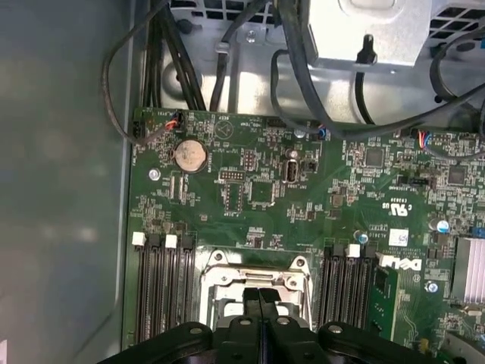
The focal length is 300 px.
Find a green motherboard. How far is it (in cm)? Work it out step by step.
Location: (251, 189)
Endpoints: (128, 228), (469, 235)
Span in the image = √((469 - 128)² + (235 - 228)²) = 341 px
Real span ≈ 23.7 cm
Depth = focal length × real span / span in the image = 300 × 23.7 / 341 = 20.9 cm
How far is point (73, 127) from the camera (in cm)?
13.6
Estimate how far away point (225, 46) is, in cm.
21.0
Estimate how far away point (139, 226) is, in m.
0.205
